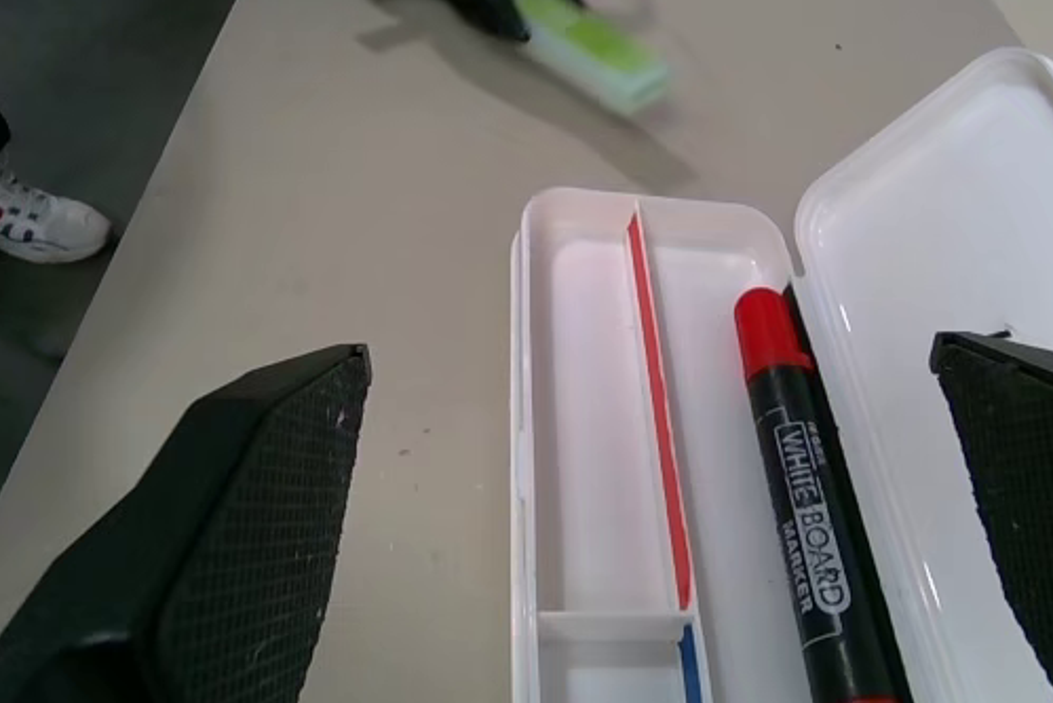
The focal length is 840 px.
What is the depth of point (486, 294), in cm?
26.5
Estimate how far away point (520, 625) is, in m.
0.196
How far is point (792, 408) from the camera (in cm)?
21.9
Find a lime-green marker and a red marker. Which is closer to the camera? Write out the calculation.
Lime-green marker: at (610, 66), depth ≈ 29.7 cm
Red marker: at (855, 699), depth ≈ 17.6 cm
Depths: 17.6 < 29.7
Closer: red marker
